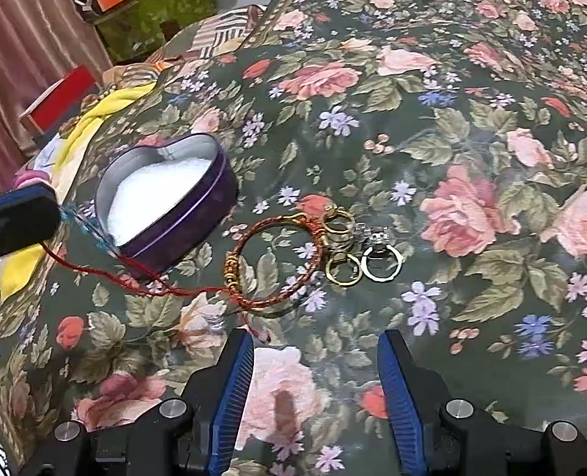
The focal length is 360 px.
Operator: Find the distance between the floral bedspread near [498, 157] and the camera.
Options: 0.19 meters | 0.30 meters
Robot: 0.19 meters
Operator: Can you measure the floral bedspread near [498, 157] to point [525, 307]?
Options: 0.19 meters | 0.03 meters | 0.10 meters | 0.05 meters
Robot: 0.10 meters
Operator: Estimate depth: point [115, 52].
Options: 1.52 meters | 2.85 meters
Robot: 1.52 meters
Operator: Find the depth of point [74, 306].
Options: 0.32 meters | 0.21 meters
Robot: 0.21 meters
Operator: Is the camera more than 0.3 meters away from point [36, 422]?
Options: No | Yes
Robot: No
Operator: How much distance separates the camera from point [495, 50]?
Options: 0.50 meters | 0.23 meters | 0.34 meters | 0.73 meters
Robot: 0.34 meters
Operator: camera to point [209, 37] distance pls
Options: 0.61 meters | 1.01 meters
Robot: 1.01 meters
